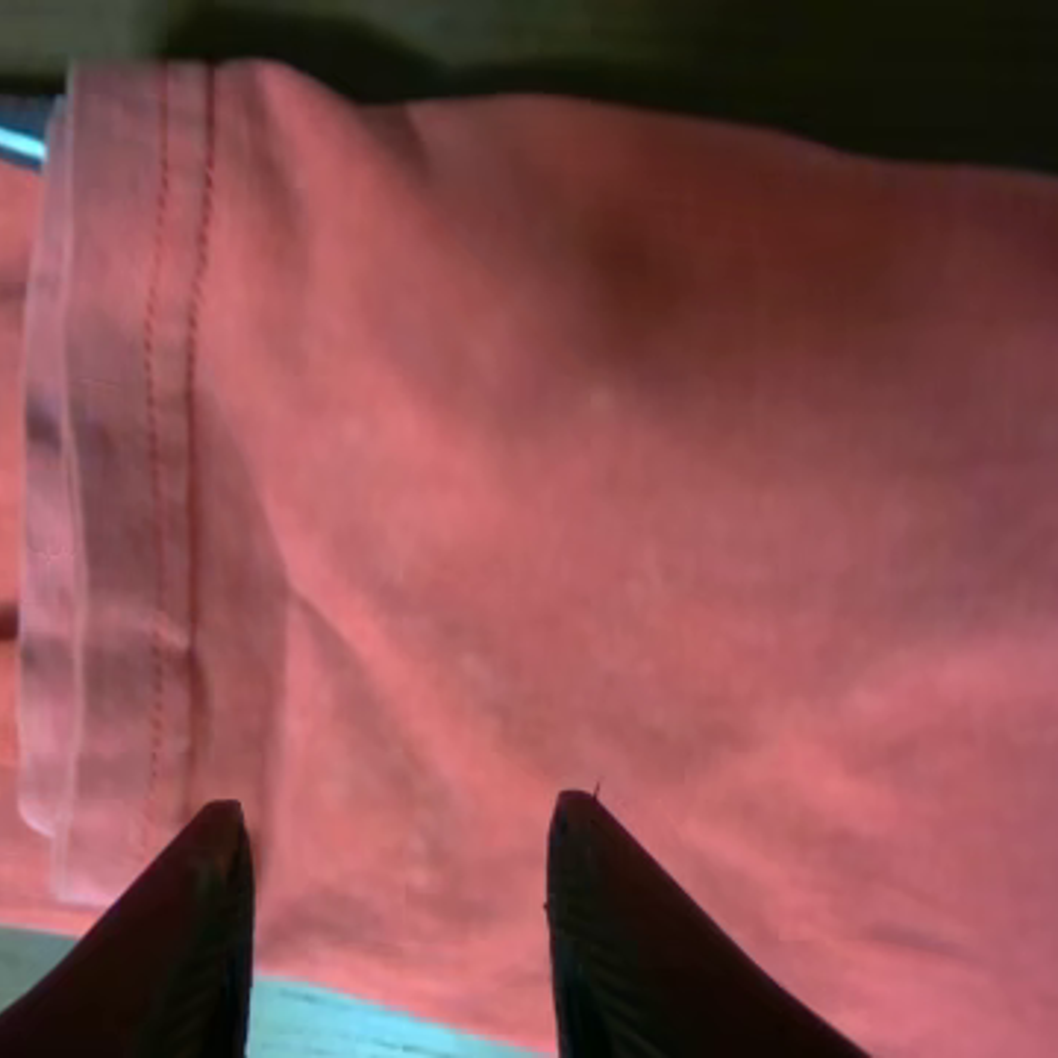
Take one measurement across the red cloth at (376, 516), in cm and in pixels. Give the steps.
Real span ≈ 16.4 cm
Opposite edges: (324, 983), (423, 107)
Apparent span = sqrt((423 - 324)^2 + (983 - 107)^2) = 882 px
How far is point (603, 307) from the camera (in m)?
0.15
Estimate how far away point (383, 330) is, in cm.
15.0
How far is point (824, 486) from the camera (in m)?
0.15
